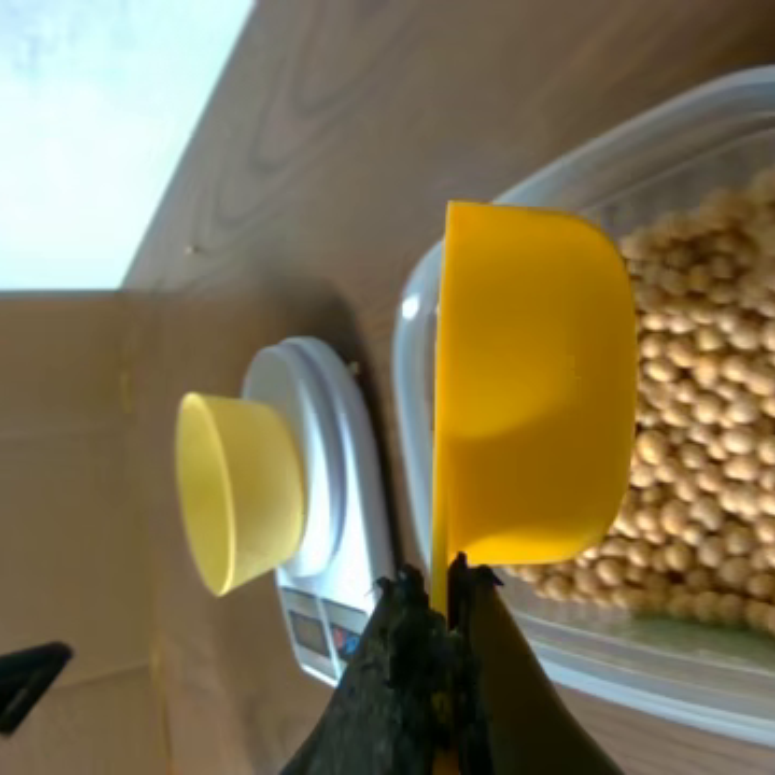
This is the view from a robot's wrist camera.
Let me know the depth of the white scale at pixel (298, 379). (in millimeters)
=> ~391 mm.
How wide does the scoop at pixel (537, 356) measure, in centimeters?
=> ~3.3 cm.
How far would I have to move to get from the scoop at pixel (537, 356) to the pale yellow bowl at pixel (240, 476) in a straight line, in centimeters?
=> ~28.5 cm.
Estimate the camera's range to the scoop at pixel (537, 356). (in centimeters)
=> ~10.9 cm.
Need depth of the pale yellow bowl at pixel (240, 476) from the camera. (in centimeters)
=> ~36.6 cm.
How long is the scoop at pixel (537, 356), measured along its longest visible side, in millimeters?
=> ~58 mm.
